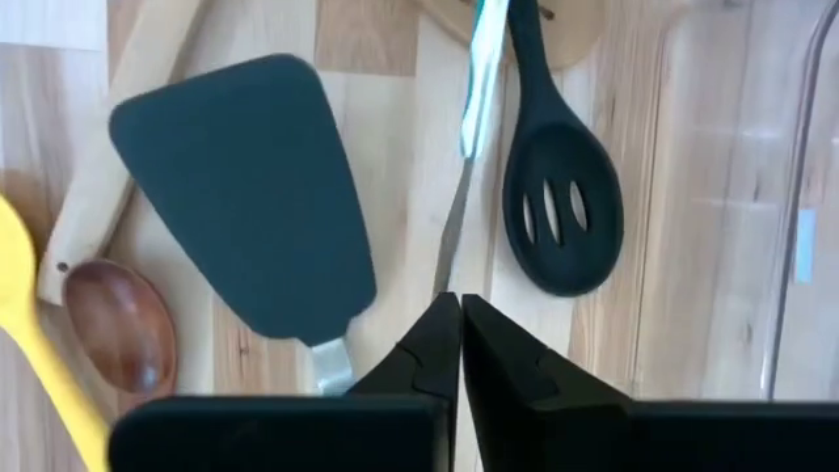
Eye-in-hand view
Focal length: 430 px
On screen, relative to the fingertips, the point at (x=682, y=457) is lower.
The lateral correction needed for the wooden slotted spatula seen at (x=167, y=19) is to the left.
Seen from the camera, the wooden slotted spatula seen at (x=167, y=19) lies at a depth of 18 cm.
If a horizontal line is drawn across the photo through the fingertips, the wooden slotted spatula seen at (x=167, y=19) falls above it.
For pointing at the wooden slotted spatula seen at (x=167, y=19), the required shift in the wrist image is up.
